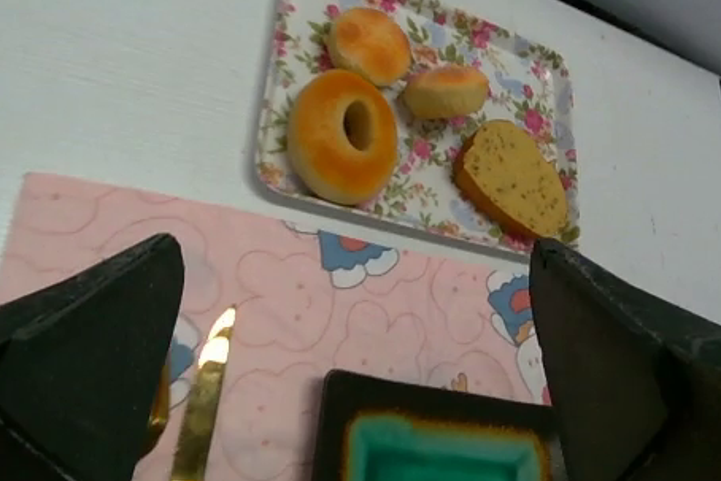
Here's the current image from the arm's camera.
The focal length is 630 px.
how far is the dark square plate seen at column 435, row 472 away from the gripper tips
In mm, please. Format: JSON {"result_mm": 319}
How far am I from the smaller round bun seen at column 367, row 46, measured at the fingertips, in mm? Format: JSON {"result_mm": 333}
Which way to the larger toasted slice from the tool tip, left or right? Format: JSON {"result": "right"}
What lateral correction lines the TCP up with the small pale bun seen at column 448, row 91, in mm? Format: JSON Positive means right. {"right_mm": 57}
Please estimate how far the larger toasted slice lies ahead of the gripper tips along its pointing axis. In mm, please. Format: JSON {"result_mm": 244}
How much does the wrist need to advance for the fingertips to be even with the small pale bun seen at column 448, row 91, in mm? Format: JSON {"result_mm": 259}
